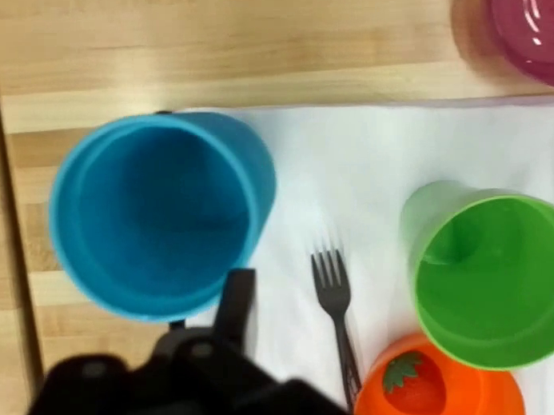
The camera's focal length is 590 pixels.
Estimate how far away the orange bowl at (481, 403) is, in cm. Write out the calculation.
True span ≈ 10.7 cm
Edges: (363, 386), (514, 379)
Span in pixels = √((514 − 363)² + (386 − 379)²) = 151 px
Distance from the camera = focal length × true span / span in pixels = 590 × 10.7 / 151 = 41.8 cm
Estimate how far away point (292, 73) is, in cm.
42.0
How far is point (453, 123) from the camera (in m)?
0.42
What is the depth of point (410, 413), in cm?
44.1
